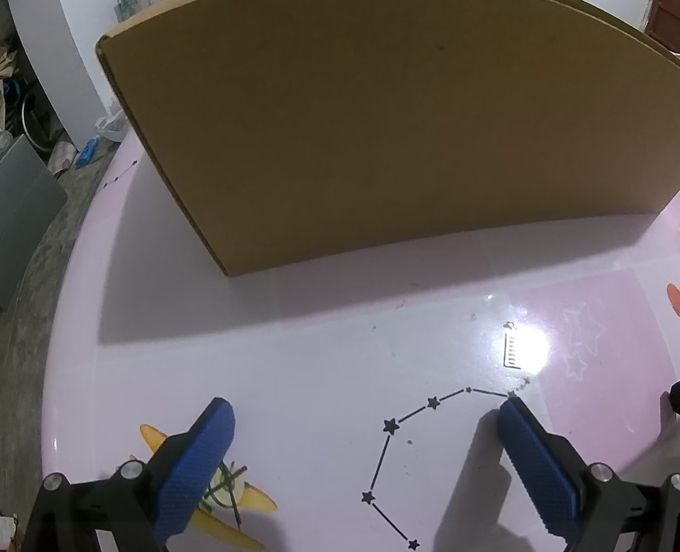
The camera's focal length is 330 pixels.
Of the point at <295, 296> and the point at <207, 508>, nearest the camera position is the point at <207, 508>.
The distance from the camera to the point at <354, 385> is 11.3 centimetres.
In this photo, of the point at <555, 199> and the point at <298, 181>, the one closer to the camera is the point at <298, 181>.
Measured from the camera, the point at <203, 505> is 9.1 centimetres away.
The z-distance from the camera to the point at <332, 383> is 11.4 centimetres.
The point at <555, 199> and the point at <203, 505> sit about 20.1 centimetres from each other.
